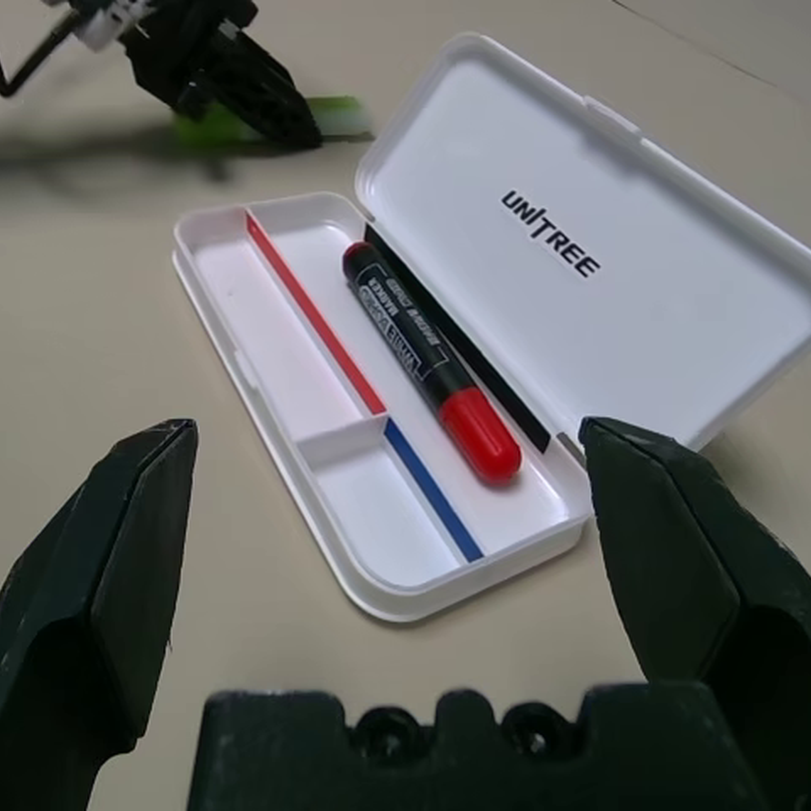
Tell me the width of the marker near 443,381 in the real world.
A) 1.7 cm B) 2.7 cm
A
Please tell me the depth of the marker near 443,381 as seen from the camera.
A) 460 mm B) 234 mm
B
